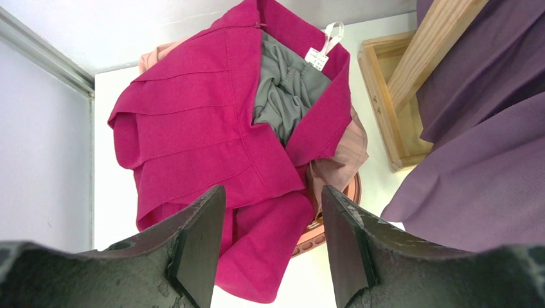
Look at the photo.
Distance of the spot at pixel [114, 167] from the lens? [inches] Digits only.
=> 20.2
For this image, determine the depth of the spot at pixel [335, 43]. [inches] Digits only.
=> 12.3
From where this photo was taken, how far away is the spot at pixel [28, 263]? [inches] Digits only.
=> 1.4
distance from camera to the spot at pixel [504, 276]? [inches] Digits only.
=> 1.4
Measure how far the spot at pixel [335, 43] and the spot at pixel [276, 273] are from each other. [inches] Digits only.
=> 10.0
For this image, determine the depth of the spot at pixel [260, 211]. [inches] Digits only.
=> 12.2
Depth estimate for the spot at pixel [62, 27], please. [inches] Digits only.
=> 17.9
